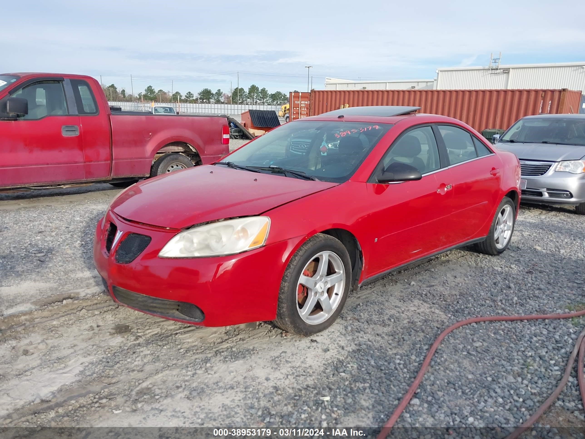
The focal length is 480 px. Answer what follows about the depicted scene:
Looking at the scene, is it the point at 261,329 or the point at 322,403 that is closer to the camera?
the point at 322,403

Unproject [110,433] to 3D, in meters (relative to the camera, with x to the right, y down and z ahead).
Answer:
(-0.88, 1.04, 2.30)

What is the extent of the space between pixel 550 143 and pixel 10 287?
26.8ft

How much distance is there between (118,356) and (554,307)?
3.38m

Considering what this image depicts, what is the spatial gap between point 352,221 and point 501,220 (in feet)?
8.64

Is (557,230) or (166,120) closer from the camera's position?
(557,230)

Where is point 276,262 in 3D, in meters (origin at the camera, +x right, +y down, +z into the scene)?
(-0.10, 0.26, 2.94)

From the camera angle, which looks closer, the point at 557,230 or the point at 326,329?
the point at 326,329

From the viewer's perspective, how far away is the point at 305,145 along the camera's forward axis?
4.16 metres

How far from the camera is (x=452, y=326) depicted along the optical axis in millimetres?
3434

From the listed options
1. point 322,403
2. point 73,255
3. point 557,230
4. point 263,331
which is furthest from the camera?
point 557,230

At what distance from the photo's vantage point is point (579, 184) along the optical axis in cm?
718

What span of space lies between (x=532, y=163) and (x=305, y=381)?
6.41 m

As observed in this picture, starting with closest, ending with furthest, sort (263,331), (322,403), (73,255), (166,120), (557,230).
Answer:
(322,403) < (263,331) < (73,255) < (557,230) < (166,120)

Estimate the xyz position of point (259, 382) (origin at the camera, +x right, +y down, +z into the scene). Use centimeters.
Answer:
(-19, 95, 275)

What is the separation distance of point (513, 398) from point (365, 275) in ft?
4.29

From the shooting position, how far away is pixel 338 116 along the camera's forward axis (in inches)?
181

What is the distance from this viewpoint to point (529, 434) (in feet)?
7.79

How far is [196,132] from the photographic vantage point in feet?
26.8

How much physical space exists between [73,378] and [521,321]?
3142mm

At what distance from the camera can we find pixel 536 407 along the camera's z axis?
2590 millimetres

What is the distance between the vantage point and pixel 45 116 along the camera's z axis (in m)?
6.67

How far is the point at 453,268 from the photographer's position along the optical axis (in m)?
4.81
